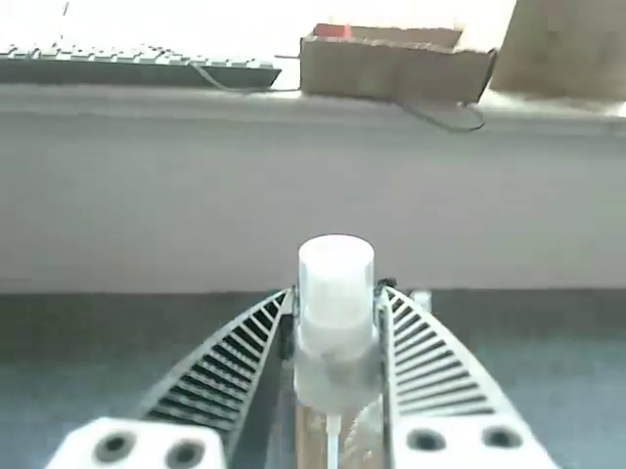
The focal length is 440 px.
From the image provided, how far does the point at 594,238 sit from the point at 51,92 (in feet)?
2.264

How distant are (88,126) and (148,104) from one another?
0.240ft

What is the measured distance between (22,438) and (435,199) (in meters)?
0.505

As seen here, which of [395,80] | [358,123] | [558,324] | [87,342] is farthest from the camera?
[558,324]

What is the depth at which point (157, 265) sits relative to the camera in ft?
1.829

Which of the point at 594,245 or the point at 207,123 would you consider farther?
the point at 594,245

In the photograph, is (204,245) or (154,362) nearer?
(154,362)

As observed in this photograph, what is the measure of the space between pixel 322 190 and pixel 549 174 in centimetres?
29.0

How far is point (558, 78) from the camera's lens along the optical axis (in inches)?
20.55

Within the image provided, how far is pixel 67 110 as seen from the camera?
0.437 m

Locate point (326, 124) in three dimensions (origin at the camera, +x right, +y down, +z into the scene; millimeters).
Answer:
(15, -122, 492)

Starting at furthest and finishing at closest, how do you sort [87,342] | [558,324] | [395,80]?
[558,324] > [87,342] > [395,80]

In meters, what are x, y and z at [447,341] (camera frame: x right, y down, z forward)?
(0.031, 0.025, 0.103)

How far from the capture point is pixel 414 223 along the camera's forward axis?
57.5 centimetres

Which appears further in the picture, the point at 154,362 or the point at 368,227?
the point at 368,227

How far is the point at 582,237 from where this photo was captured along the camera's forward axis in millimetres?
621

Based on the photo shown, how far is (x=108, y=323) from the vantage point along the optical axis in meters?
0.534

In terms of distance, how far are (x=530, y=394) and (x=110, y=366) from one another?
471 millimetres

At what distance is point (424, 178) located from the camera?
1.785ft

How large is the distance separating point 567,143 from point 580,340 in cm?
26.5

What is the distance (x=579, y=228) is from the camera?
612 millimetres

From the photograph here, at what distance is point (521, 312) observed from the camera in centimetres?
63.6

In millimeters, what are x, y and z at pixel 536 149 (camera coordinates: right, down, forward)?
(272, -104, 540)
